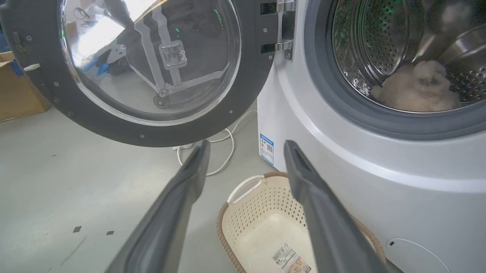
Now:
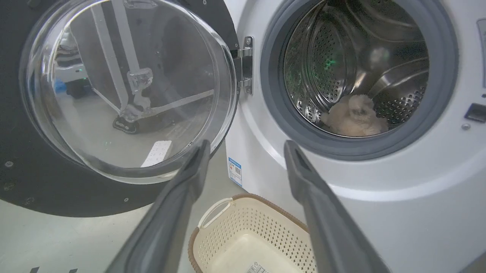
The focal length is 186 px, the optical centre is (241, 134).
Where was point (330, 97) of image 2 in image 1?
[383, 68]
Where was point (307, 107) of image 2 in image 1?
[355, 80]
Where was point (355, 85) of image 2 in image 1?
[419, 53]
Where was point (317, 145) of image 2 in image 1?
[371, 121]
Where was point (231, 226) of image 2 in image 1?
[260, 204]
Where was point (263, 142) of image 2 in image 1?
[301, 116]
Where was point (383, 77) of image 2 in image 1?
[458, 41]
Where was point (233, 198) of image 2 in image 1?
[264, 175]
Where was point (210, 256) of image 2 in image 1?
[238, 232]
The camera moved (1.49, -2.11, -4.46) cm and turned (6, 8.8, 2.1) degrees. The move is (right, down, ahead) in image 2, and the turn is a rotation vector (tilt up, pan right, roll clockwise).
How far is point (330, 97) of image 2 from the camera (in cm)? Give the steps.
Same point in image 1: (383, 68)
Lens distortion: small
With the camera's turn undone = (383, 68) rotated by (-6, -8.8, -2.1) degrees = (337, 90)
Parallax in x = 337 - 330 = 7 px, too small to triangulate
Depth by eye ~ 72.5 cm
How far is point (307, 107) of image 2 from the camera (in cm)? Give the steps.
Same point in image 1: (355, 80)
Lens distortion: small
With the camera's turn undone = (355, 80) rotated by (-6, -8.8, -2.1) degrees = (315, 101)
Parallax in x = 315 - 307 = 8 px, too small to triangulate
Depth by eye ~ 70.8 cm
